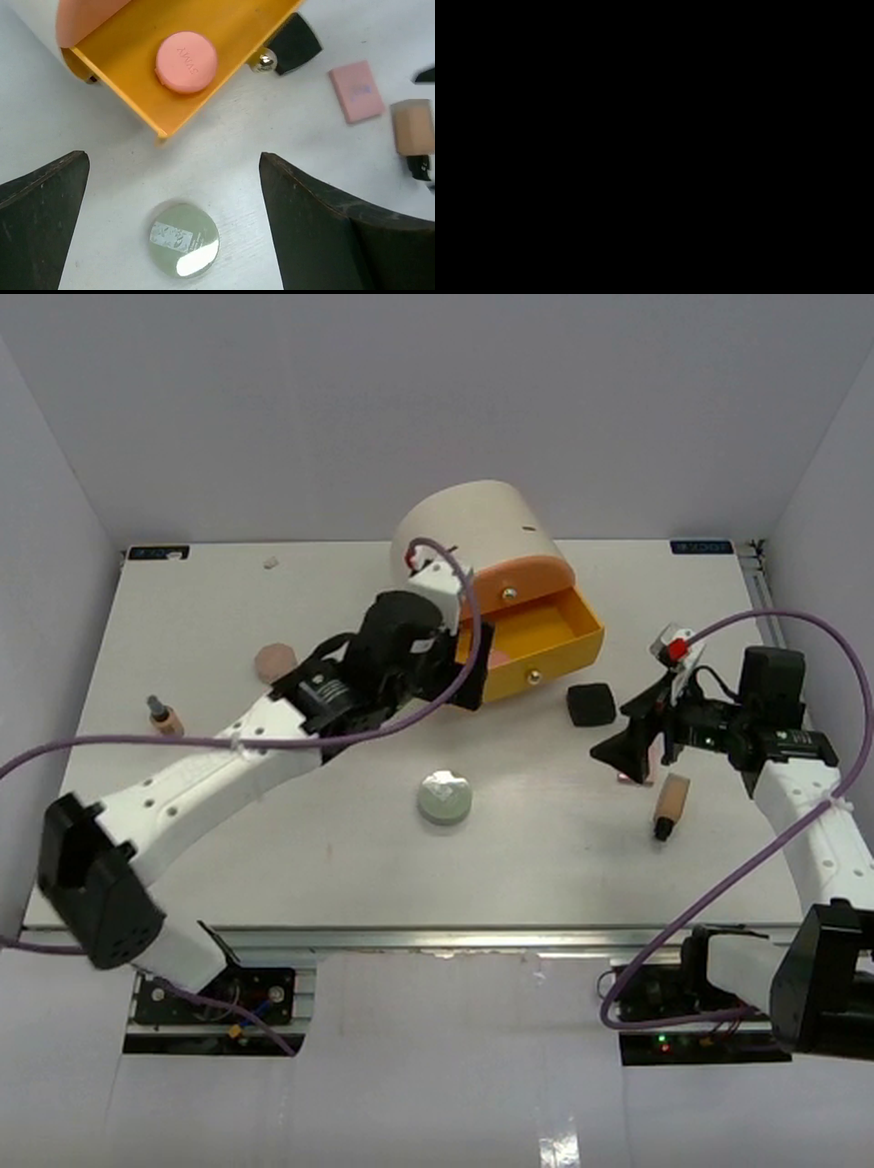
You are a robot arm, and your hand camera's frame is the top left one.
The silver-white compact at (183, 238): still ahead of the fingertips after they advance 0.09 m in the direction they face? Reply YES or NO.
NO.
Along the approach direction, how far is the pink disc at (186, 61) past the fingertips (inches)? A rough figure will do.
5
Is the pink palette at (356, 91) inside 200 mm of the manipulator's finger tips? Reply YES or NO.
NO.
